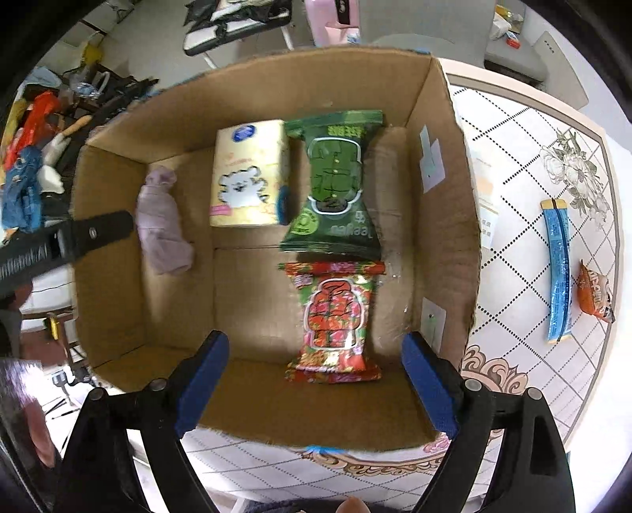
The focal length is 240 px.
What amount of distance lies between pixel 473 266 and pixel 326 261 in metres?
0.121

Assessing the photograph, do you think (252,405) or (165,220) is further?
(165,220)

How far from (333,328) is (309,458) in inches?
8.59

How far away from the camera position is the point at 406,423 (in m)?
0.133

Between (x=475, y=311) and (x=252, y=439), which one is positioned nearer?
(x=475, y=311)

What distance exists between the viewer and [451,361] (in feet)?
0.390

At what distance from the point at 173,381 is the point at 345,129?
0.191 m

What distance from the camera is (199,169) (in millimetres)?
235

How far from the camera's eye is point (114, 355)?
199 mm

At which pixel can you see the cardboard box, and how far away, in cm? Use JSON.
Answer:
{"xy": [442, 166], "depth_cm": 13.0}

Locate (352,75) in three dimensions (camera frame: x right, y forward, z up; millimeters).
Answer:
(27, 131, 134)

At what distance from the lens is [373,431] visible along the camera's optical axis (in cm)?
13.0

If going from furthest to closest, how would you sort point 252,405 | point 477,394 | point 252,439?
point 252,405, point 252,439, point 477,394

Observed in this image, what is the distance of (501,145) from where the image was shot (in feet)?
0.608

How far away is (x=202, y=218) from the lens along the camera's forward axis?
239 millimetres

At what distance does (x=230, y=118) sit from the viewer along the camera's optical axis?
0.182 meters

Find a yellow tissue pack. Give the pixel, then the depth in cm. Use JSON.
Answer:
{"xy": [249, 174], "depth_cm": 18.0}

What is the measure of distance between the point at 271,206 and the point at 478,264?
14.7 cm

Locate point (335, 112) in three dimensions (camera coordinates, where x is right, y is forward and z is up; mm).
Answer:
(18, 177, 132)
